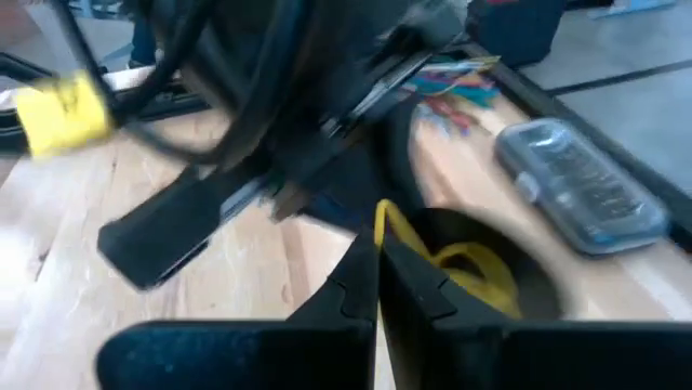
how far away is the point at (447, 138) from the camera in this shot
The camera is 0.411 metres from the point at (447, 138).
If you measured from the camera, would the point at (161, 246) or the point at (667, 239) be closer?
The point at (161, 246) is closer to the camera.
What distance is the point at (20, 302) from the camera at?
About 0.298 metres.
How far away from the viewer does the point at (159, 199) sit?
Roughly 0.100 metres.
